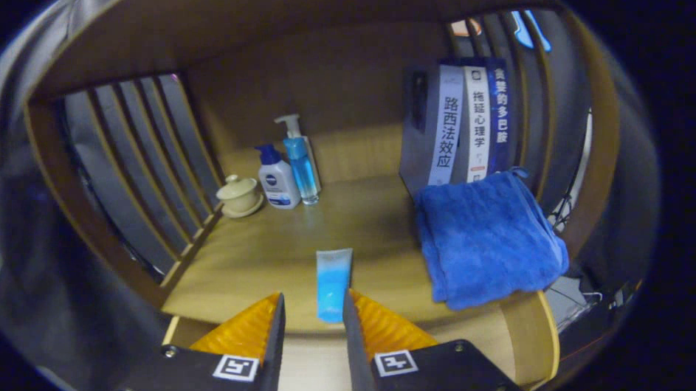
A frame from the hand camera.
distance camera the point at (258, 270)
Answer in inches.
It's roughly 12.3 in from the lens.
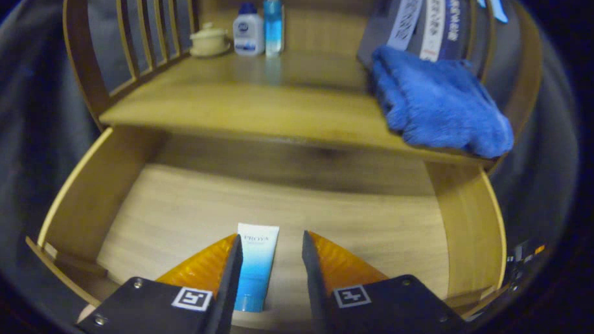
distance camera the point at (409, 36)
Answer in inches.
It's roughly 9.3 in from the lens.
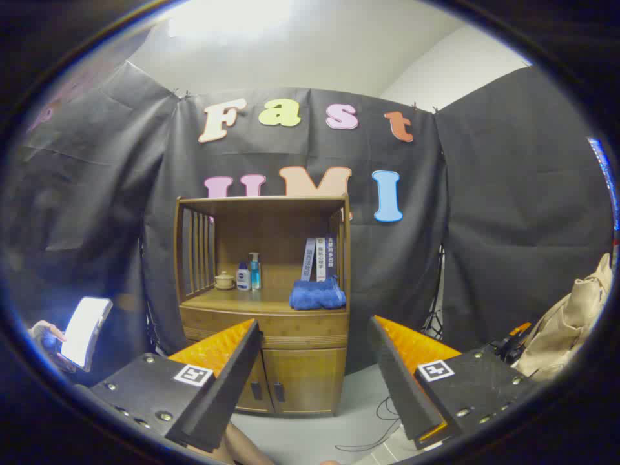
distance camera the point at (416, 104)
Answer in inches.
It's roughly 49.3 in from the lens.
